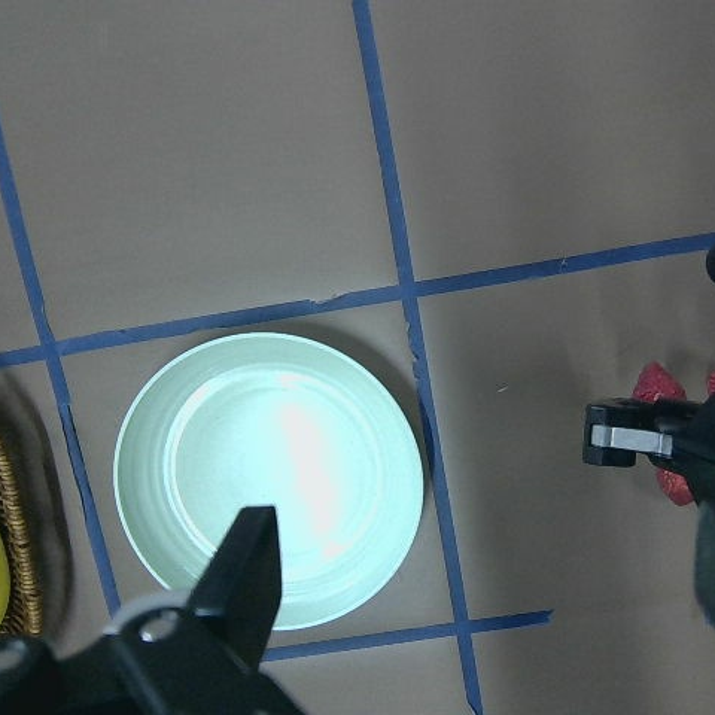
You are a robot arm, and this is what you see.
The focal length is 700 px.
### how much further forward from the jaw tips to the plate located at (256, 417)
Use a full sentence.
The forward offset of the plate located at (256, 417) from the gripper's fingertips along the tool axis is 0.287 m.

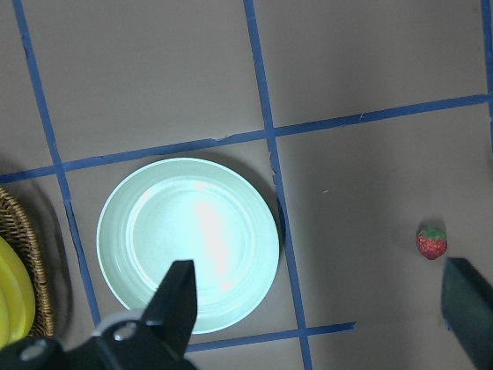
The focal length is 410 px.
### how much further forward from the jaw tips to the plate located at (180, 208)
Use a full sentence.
The forward offset of the plate located at (180, 208) from the gripper's fingertips along the tool axis is 0.288 m.

